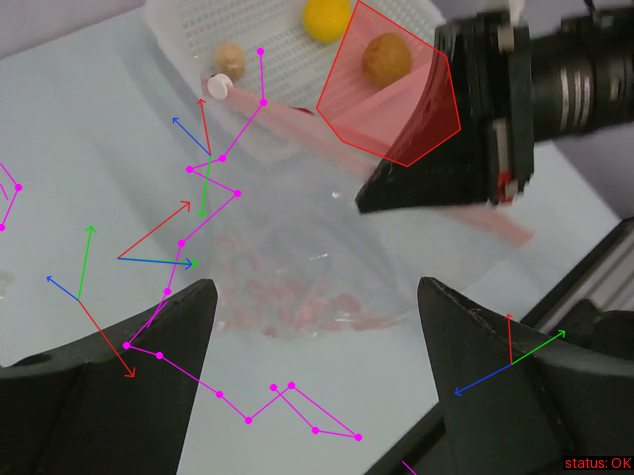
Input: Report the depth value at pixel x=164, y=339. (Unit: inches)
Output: 4.0 inches
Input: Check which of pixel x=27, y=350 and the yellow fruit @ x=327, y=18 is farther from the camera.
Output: the yellow fruit @ x=327, y=18
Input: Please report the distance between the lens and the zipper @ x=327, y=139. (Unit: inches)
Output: 10.2 inches
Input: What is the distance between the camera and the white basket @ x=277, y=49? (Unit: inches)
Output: 22.9 inches
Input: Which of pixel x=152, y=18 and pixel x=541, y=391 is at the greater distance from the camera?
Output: pixel x=152, y=18
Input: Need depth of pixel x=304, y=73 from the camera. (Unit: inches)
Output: 22.8 inches
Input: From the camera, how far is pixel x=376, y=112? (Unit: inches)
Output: 22.9 inches
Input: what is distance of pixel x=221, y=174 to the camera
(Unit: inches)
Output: 20.0 inches
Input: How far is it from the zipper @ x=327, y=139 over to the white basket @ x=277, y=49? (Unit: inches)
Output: 15.5 inches
